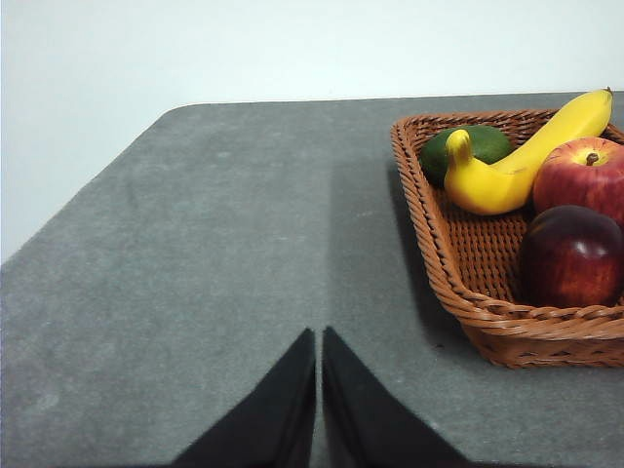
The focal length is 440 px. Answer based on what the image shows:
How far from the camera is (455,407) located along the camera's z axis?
0.775 ft

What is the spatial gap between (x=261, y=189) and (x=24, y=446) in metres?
0.294

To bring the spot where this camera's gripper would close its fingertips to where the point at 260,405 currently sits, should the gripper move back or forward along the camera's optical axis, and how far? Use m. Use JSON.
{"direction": "back", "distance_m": 0.040}

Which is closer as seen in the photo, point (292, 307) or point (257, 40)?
point (292, 307)

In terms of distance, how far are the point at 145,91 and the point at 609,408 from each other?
0.714 m

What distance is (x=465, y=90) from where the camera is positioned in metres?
0.704

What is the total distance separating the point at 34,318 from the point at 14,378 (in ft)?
0.178

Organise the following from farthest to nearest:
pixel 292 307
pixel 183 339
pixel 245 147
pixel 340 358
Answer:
pixel 245 147 → pixel 292 307 → pixel 183 339 → pixel 340 358

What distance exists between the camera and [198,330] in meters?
0.291

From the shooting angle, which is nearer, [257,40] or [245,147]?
[245,147]

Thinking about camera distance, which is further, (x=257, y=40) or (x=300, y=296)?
(x=257, y=40)

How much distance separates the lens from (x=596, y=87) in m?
0.700

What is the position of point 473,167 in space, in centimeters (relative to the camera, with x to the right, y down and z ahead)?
(11.2, -4.9, 32.3)

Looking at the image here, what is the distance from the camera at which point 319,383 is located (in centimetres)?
24.9

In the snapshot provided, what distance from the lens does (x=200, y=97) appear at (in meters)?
0.710

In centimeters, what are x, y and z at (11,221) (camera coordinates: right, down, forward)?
(-57.0, -2.4, 82.3)

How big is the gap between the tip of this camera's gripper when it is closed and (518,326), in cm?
12.1

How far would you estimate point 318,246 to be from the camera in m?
0.368

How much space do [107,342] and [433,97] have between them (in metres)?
0.600

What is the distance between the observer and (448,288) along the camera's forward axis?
0.224 metres

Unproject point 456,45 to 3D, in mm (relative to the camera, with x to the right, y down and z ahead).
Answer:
(206, -284, 667)

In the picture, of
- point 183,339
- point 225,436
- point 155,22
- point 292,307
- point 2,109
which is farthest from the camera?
point 2,109

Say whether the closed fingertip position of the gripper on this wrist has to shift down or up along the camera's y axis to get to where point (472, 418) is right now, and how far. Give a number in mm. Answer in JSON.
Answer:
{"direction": "down", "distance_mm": 66}

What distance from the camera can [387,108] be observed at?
2.207 feet

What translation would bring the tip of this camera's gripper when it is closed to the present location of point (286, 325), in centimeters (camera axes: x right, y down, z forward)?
(-2.3, 3.0, 16.9)

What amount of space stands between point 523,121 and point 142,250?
0.370 metres

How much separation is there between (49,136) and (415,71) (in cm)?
61.0
